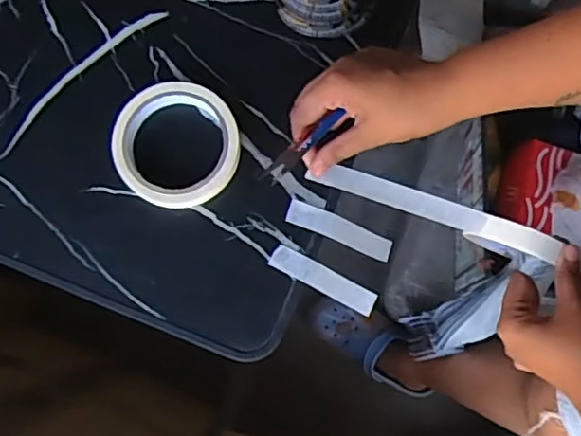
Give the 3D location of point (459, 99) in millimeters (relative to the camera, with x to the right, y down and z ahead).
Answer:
(114, -81, 422)

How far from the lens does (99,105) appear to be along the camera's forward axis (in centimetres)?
50.7

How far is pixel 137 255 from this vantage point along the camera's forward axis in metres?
0.485

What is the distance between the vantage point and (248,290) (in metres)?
0.480

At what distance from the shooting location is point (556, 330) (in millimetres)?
431

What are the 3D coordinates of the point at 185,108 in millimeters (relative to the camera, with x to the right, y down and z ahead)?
(-85, -88, 500)

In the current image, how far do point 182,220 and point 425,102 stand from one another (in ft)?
0.670

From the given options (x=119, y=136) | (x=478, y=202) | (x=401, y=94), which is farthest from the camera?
(x=478, y=202)

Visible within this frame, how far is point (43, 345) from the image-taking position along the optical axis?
93.6cm

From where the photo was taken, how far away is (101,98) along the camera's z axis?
508 mm

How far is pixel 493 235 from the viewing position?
0.483 m

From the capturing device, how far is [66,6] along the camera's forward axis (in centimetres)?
51.6

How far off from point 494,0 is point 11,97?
0.666m

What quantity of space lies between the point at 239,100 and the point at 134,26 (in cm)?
10.9

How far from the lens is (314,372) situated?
112.3 cm

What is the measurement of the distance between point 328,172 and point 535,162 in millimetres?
473

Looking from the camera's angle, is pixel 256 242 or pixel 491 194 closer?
pixel 256 242

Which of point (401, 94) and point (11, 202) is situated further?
point (11, 202)

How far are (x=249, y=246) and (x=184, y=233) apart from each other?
0.172 feet

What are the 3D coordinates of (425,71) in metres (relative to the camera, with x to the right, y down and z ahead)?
(0.094, -0.102, 0.432)

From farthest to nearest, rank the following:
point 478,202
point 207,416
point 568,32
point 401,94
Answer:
point 207,416 > point 478,202 > point 401,94 > point 568,32

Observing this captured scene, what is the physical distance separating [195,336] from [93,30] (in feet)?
0.873
